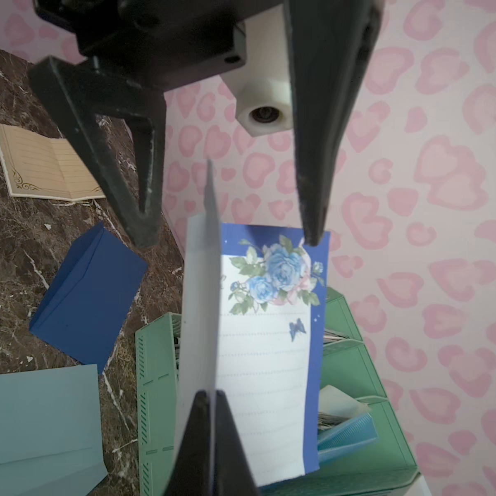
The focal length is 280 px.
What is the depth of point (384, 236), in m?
0.488
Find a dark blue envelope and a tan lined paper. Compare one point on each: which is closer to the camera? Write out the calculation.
Dark blue envelope: pixel (77, 321), depth ≈ 40.6 cm
Tan lined paper: pixel (44, 168), depth ≈ 48.2 cm
Comparison: 40.6 < 48.2
Answer: dark blue envelope
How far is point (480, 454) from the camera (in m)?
0.441
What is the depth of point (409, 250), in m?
0.470
